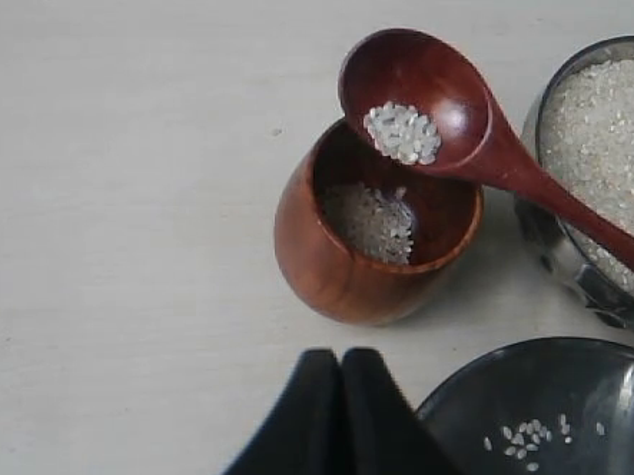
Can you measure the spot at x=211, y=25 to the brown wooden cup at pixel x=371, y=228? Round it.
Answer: Approximately 14 centimetres.
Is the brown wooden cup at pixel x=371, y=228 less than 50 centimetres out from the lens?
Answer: yes
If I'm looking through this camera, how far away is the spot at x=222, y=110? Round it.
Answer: I'd estimate 34 centimetres.
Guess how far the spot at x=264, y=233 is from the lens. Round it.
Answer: About 32 centimetres.
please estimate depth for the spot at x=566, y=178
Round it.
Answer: About 29 centimetres from the camera.
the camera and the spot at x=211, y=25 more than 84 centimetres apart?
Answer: no
